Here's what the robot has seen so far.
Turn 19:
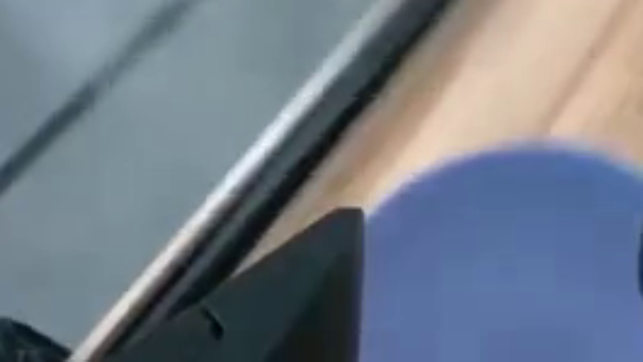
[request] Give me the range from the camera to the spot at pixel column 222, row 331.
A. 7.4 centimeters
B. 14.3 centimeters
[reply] A
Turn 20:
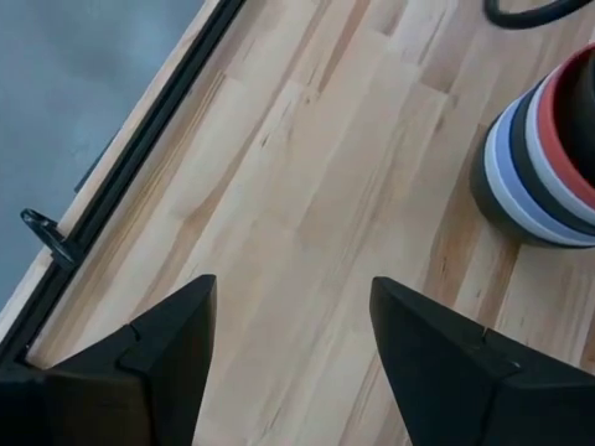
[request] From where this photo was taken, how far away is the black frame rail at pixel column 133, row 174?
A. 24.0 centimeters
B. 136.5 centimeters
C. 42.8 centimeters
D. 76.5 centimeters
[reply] C
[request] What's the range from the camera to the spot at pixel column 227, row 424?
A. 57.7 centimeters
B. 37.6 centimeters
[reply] B
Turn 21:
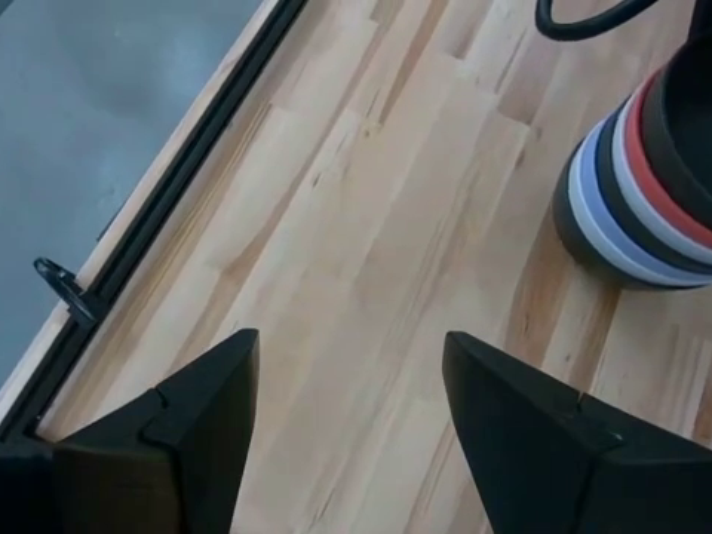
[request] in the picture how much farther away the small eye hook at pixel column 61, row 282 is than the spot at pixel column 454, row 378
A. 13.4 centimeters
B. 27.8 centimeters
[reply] B
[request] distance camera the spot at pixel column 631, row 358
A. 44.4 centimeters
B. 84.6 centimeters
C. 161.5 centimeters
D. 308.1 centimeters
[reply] A
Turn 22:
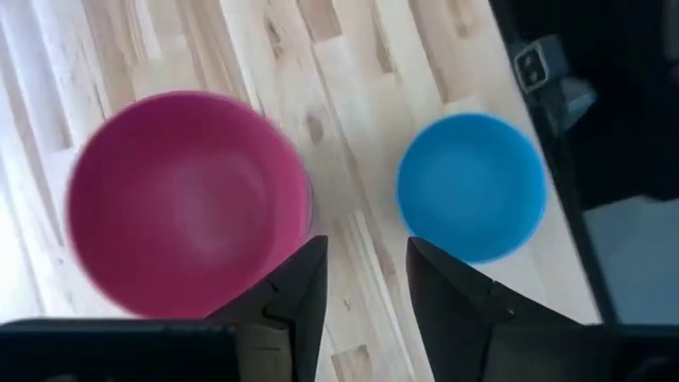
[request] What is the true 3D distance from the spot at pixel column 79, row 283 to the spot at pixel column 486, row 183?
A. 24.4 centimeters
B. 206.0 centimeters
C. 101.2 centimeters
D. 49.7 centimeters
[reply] D
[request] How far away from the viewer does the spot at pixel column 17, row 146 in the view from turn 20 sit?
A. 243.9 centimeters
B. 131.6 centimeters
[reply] B
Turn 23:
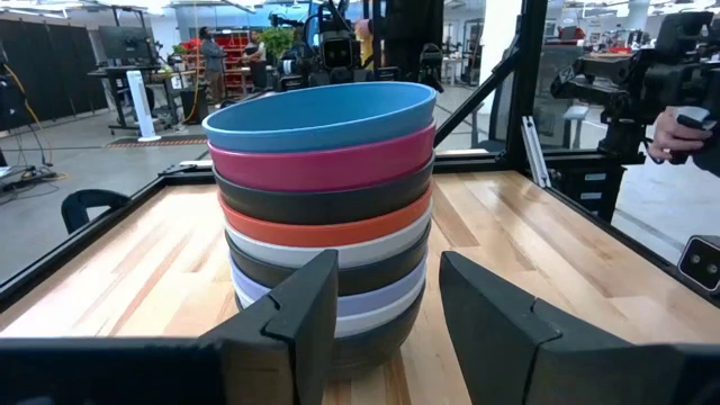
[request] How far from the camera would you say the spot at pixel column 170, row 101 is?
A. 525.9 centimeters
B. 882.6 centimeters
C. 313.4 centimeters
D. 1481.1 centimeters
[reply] A
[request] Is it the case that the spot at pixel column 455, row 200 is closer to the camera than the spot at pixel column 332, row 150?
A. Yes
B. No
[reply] B
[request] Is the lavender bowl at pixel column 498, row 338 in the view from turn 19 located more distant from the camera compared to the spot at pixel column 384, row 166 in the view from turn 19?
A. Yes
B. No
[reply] B
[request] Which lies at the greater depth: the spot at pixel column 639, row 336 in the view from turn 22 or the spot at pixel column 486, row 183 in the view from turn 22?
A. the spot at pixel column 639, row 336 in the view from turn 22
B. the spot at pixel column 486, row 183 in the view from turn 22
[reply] B
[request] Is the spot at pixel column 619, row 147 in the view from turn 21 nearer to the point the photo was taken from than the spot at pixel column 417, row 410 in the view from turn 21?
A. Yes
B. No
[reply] A
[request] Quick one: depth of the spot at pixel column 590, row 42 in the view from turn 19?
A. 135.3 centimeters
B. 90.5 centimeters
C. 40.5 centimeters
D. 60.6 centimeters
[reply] C
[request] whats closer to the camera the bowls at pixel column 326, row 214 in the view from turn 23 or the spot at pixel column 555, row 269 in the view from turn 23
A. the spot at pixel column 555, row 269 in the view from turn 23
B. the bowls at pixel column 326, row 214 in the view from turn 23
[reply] B
